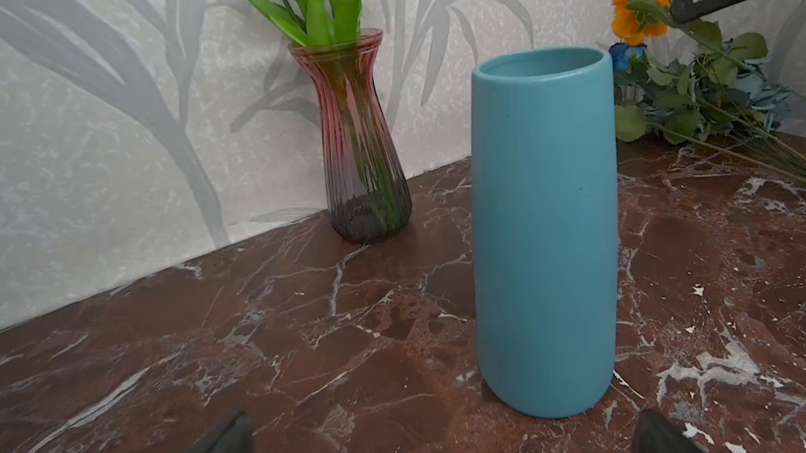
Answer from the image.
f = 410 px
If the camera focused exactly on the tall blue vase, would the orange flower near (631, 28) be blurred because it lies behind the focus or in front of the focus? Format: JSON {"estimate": "behind the focus"}
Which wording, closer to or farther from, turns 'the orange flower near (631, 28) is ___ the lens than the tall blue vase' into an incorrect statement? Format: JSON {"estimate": "closer to"}
